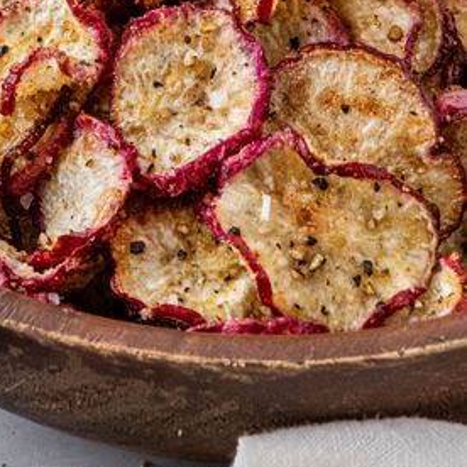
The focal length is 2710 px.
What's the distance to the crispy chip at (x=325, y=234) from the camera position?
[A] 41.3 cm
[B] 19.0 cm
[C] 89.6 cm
A
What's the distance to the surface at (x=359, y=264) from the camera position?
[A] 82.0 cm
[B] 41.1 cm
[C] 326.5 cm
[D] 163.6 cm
B
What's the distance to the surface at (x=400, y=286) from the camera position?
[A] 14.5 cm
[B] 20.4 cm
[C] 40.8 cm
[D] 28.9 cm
C
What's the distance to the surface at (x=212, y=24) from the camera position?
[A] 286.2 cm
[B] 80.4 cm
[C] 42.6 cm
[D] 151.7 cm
C
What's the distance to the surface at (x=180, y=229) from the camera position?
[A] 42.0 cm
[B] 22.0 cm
A
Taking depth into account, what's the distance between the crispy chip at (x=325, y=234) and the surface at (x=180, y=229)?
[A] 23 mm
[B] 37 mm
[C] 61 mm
A
